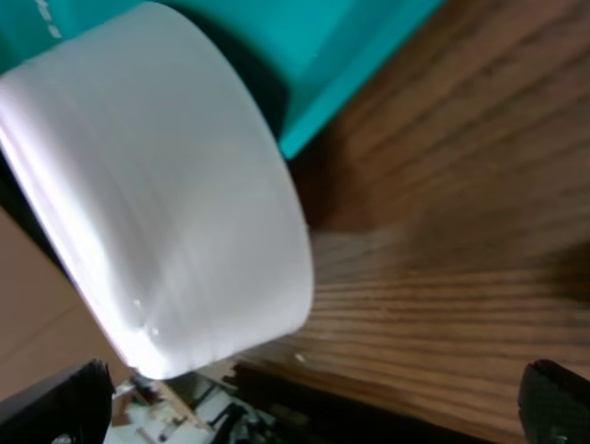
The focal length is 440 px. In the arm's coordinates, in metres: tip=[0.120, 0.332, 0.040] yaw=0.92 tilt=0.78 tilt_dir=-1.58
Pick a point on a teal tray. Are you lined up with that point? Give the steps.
Teal tray: pixel (306, 34)
Spot straight below the gripper: (434, 235)
Gap right in the picture ≈ -0.042 m
Gap up in the picture ≈ 0.046 m
Picture right, in the arm's axes = (cos(yaw), sin(yaw)) = (cos(0.92), sin(0.92)) = (0.606, 0.796)
Picture up, in the arm's axes = (-sin(yaw), cos(yaw)) = (-0.796, 0.606)
Move = gap right · picture right + gap up · picture up = -0.042 · (0.606, 0.796) + 0.046 · (-0.796, 0.606) = (-0.062, -0.006) m
Target = tip + move = (0.120, 0.332) + (-0.062, -0.006) = (0.058, 0.326) m
Distance to move = √((-0.062)² + (-0.006)²) = 0.062 m
Lined up (within 0.02 m)? 0.062 ≥ 0.02, so no
